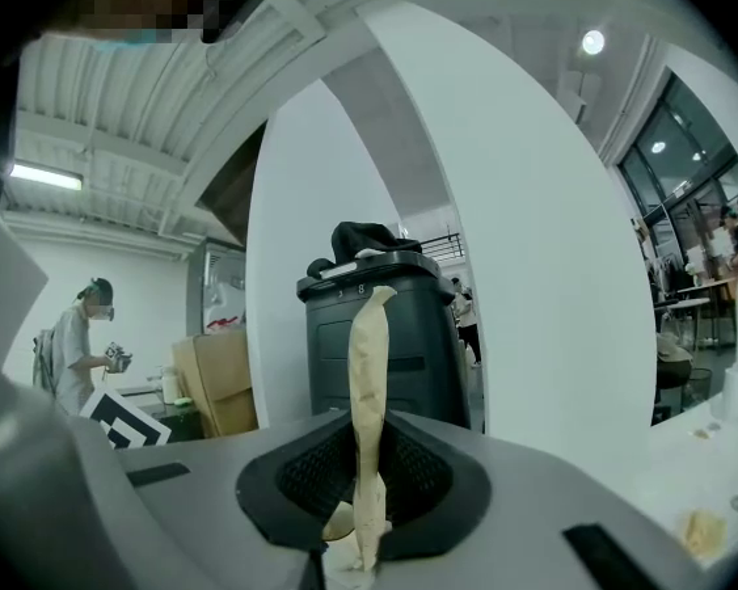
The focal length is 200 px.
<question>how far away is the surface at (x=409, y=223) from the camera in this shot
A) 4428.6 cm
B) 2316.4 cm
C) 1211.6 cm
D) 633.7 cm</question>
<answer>D)</answer>
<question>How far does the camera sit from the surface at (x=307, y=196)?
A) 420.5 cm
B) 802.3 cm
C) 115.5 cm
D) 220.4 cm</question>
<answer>C)</answer>
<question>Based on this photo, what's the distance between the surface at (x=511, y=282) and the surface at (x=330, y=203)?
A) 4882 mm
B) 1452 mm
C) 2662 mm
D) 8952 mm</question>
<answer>B)</answer>
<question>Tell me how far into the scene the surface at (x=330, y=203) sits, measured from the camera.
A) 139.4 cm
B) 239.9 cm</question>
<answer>A)</answer>
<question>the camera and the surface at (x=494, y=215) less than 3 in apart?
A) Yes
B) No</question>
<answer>B)</answer>
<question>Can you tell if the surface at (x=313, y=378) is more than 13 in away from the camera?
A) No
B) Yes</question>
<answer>B)</answer>
